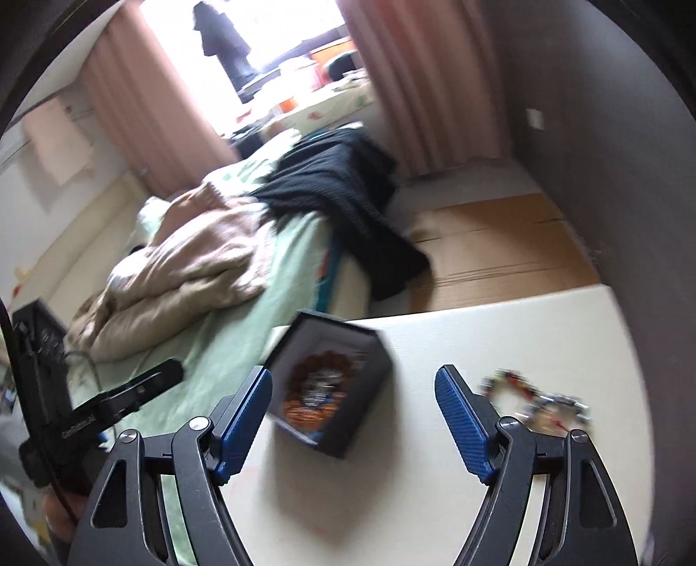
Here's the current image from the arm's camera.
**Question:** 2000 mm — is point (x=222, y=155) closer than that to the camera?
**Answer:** Yes

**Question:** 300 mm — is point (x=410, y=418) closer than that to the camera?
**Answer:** Yes

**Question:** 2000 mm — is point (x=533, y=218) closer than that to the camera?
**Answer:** Yes

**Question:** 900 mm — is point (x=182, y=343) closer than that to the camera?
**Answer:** Yes

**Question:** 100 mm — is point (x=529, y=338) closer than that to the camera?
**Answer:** No

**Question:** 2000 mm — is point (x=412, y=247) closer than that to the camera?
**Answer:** Yes

